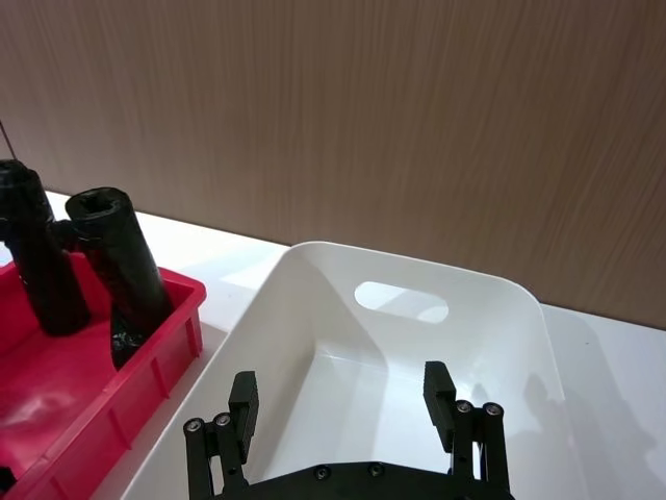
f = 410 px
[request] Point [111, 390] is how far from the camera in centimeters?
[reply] 26.4
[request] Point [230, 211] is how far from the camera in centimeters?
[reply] 53.7
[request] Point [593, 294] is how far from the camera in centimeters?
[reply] 45.0
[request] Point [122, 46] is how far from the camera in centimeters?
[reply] 45.1
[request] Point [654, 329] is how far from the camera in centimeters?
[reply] 44.3
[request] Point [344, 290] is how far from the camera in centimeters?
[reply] 35.3
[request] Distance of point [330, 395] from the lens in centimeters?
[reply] 35.5
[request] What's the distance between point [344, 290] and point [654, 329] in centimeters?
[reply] 35.6
